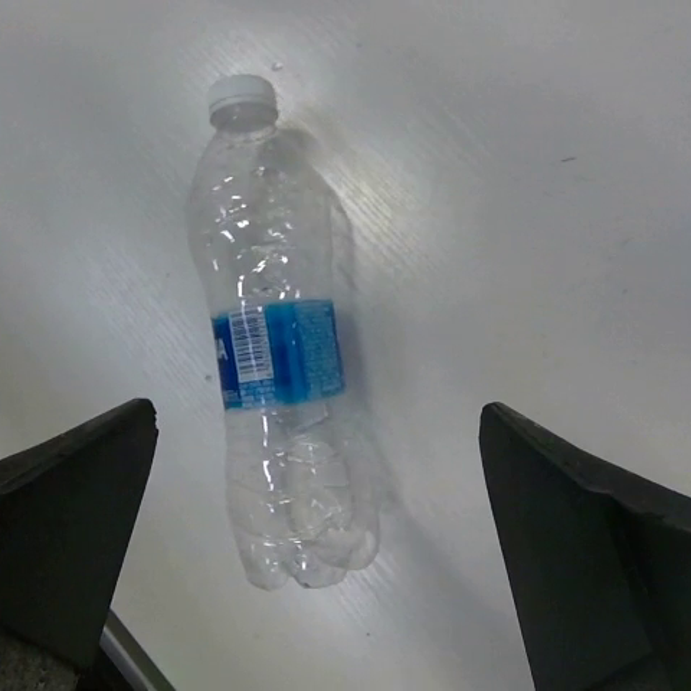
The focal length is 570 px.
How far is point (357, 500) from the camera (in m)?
0.286
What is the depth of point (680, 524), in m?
0.070
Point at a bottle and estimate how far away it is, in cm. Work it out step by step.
Pixel: (258, 208)
Edges: (239, 75), (313, 586)
Apparent size = sqrt((313 - 239)^2 + (586 - 75)^2) = 516 px
Physical size ≈ 23.7 cm
Distance = focal length * physical size / apparent size = 570 * 23.7 / 516 = 26.2 cm
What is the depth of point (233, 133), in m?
0.265
